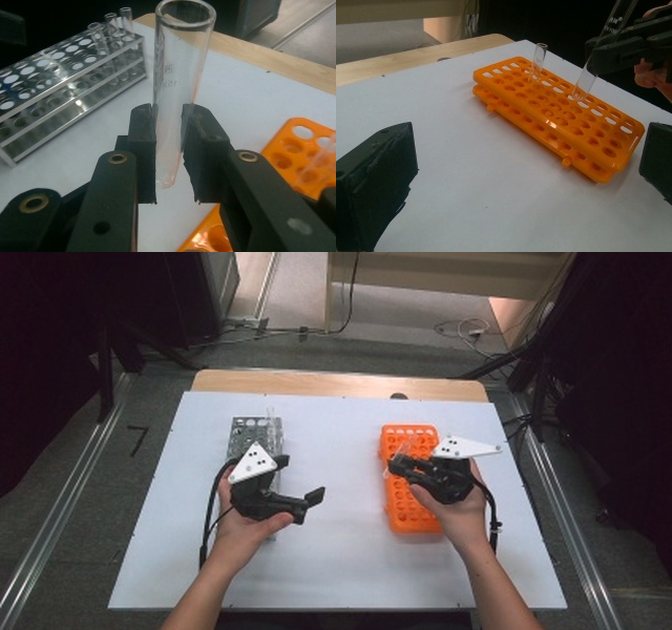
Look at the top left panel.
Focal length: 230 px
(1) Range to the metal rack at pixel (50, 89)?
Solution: Roughly 263 mm.
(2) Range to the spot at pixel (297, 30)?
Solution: Roughly 1922 mm.
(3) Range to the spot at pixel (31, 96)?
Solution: Roughly 254 mm.
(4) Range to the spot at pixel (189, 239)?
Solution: Roughly 167 mm.
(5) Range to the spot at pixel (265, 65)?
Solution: Roughly 427 mm.
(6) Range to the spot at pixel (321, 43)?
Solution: Roughly 1763 mm.
